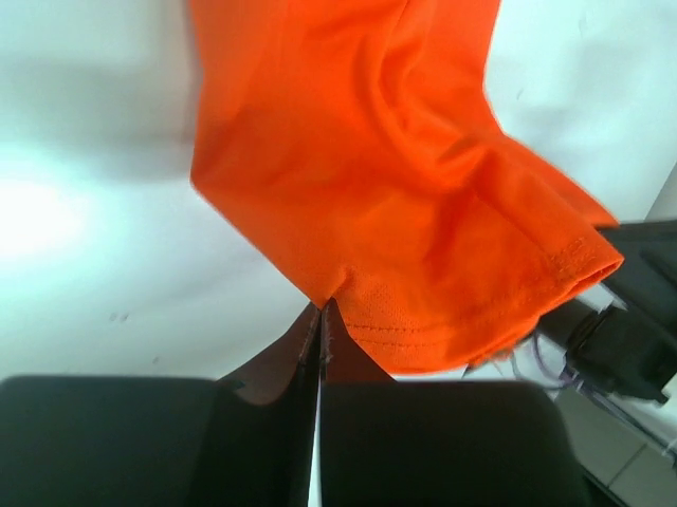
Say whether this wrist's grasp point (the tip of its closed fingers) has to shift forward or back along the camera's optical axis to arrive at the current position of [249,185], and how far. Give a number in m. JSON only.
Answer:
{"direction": "forward", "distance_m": 0.035}

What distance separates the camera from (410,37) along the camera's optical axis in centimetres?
20.6

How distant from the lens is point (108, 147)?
17.3cm

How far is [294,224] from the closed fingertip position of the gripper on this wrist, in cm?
5.0

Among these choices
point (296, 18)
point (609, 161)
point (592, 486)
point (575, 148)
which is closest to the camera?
point (296, 18)

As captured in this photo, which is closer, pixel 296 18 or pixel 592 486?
pixel 296 18

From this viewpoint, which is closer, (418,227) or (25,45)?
(25,45)

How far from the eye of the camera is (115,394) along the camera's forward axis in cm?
3.3

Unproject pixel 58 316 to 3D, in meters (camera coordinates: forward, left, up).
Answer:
(0.195, 0.133, -0.028)

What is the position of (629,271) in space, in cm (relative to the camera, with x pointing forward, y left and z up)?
(20.2, -14.3, -0.7)

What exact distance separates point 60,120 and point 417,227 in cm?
15.3

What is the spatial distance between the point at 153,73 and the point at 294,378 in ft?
0.493

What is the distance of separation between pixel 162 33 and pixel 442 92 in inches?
5.66

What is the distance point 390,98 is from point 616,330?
1.210 feet

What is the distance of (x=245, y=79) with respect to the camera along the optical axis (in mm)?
174

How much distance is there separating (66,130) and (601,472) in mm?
2968

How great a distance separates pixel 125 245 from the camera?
197 millimetres

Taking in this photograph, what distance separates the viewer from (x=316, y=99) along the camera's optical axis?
18.8cm

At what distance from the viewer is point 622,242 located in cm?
19.8

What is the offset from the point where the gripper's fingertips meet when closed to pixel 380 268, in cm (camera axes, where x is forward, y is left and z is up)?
(2.3, -2.3, 1.2)

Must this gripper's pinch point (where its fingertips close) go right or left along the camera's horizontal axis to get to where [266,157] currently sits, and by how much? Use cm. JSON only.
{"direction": "left", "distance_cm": 2.6}

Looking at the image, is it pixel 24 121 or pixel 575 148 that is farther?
pixel 575 148

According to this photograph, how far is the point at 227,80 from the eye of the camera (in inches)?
6.72

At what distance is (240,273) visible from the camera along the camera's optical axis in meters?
0.243

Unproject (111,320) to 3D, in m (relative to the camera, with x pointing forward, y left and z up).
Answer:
(0.212, 0.117, -0.032)

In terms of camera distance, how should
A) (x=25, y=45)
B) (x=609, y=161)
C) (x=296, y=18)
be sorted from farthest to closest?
(x=609, y=161) > (x=296, y=18) > (x=25, y=45)

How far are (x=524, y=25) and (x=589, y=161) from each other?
0.675 ft
